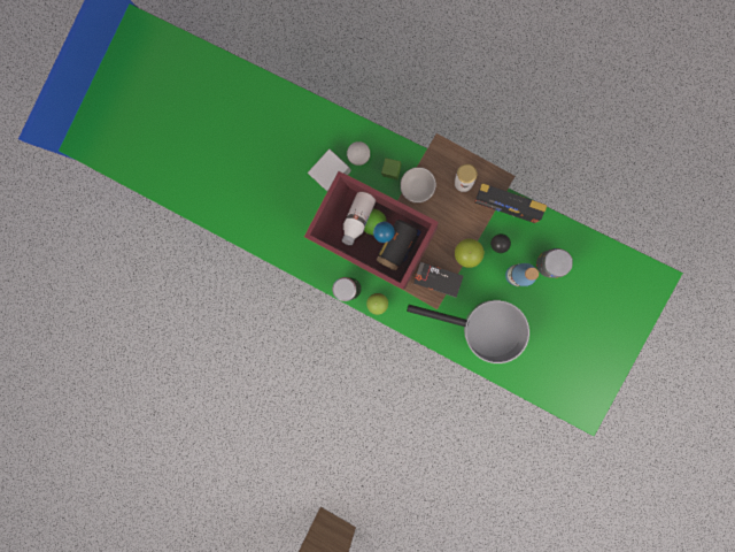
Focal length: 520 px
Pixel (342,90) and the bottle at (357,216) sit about 1.2 m from each other.
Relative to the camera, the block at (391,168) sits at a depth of 1.5 m.
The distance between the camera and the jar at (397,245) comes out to 1.4 m.
